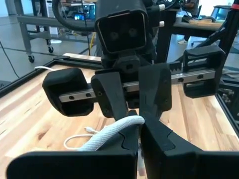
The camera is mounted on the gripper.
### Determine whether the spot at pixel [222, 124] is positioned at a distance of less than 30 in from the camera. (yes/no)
Yes.

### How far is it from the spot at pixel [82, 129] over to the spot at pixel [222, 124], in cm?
Best guess: 41.5 cm.

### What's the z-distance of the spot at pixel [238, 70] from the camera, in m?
1.460 m from the camera.

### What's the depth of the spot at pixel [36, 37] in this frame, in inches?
Roughly 109.7 in.

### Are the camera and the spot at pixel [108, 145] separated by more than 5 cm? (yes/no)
Yes.

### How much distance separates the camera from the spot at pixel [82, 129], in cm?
Estimated at 43.7 cm.

